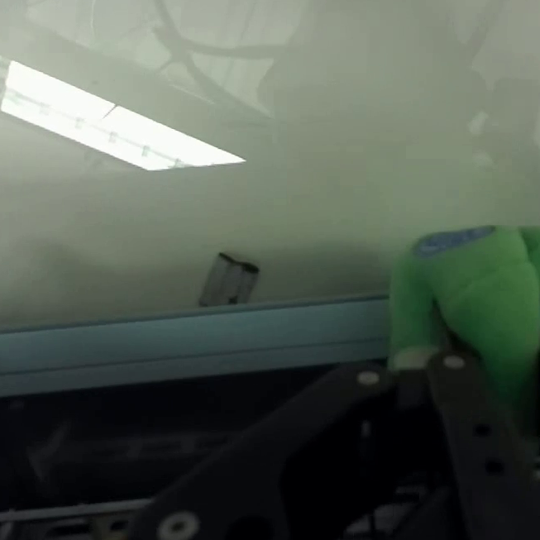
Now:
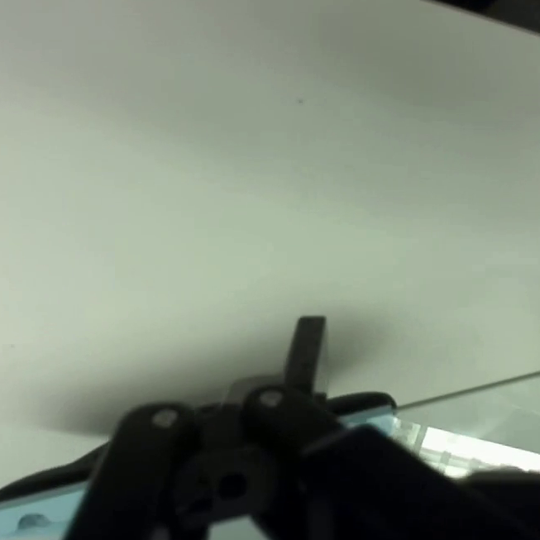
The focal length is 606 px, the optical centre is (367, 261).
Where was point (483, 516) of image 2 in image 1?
on the gripper
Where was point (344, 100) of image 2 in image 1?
out of view
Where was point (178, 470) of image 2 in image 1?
on the gripper
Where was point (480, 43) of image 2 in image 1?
out of view
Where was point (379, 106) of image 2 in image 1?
out of view
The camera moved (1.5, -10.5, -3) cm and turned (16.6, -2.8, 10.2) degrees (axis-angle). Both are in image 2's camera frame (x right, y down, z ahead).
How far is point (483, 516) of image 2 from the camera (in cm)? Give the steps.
In image 1: it moves with the camera, so can't triangulate
Estimated depth: about 7.6 cm
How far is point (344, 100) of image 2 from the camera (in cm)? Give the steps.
In image 1: out of view, so can't triangulate
Estimated depth: about 21.6 cm
